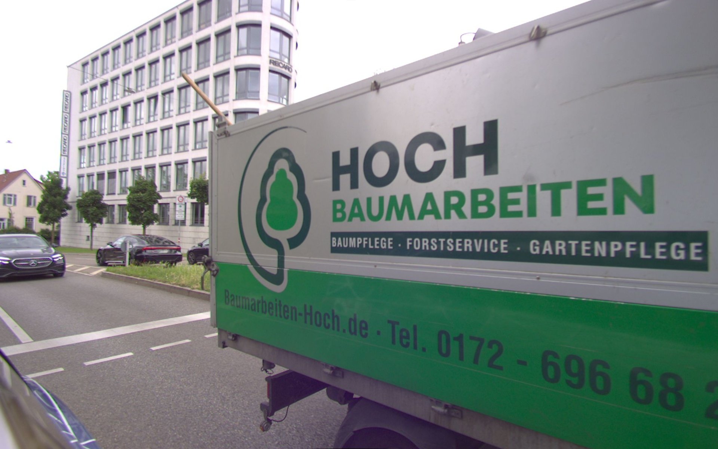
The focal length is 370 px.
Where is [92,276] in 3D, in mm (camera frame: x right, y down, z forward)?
(-8914, 1772, 12736)

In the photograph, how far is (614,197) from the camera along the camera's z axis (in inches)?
41.2

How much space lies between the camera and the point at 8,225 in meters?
59.2

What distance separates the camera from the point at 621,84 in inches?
40.2

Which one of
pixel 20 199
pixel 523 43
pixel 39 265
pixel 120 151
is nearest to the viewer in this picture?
pixel 523 43

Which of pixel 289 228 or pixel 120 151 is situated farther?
pixel 120 151

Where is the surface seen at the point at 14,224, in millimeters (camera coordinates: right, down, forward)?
(-54360, 191, 59748)

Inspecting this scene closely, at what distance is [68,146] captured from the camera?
4813 centimetres

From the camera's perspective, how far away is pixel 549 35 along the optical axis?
1.15 m

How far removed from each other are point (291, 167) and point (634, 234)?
1.52 m

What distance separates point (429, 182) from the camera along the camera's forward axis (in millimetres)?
1315

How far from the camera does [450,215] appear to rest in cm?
127

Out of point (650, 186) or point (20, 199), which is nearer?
point (650, 186)

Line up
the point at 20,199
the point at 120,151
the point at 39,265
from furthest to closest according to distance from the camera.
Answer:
the point at 20,199 > the point at 120,151 > the point at 39,265

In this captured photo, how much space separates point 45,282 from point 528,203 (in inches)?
562

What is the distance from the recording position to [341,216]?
1785 millimetres

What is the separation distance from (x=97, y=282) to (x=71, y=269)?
6.10 meters

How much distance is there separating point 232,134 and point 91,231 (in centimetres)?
4502

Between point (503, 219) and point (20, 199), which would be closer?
point (503, 219)

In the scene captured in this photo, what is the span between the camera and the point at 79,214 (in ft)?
153

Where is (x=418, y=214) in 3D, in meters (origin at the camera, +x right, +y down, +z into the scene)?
(0.26, -0.03, 1.49)

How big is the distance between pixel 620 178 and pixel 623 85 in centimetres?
25

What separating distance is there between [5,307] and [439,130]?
978cm
